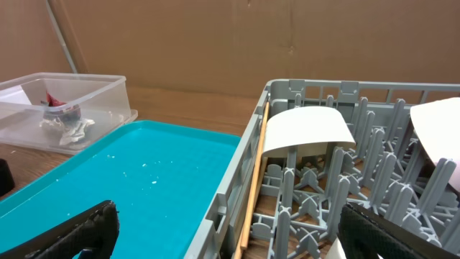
What forward advance puts the fingertips level with the teal tray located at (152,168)? (in meters) A rough figure will do. Tell me briefly.
Approx. 0.26m.

What's the straight-line gap from fingertip to the grey rack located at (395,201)? (in meters) A rough figure will do. Tell me briefly.
approx 0.20m

how much do we shift the wrist sideways to center the fingers on the teal tray
(in meters) A rough figure will do. Tell me briefly.
From here, 0.13m left.

